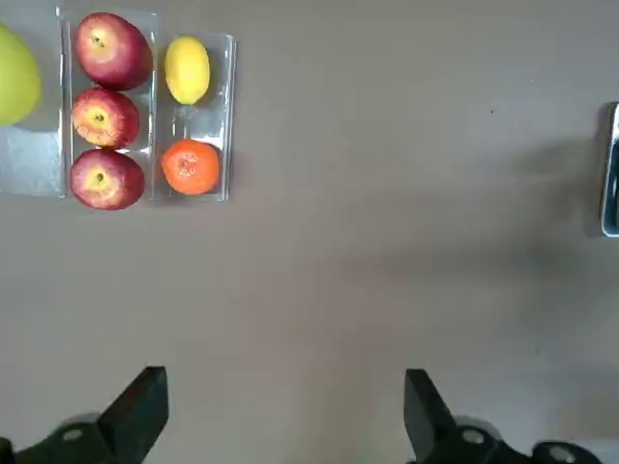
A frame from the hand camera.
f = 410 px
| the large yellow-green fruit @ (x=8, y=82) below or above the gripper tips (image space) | Above |
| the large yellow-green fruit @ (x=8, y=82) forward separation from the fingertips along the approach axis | 26 cm |
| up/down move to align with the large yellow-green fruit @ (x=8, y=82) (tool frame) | 18 cm up |
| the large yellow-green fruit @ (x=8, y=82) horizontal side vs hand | Left |
